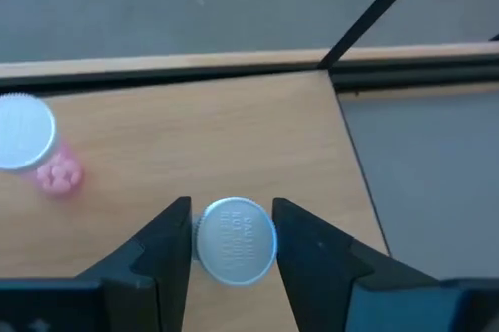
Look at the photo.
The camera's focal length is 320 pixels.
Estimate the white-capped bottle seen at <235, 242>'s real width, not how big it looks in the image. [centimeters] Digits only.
2.4
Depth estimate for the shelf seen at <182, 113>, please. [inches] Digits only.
7.1
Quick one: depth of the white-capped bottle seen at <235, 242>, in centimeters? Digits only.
9.5
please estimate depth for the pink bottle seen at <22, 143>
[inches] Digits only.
4.0
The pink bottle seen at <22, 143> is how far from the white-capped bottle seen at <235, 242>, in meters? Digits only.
0.074
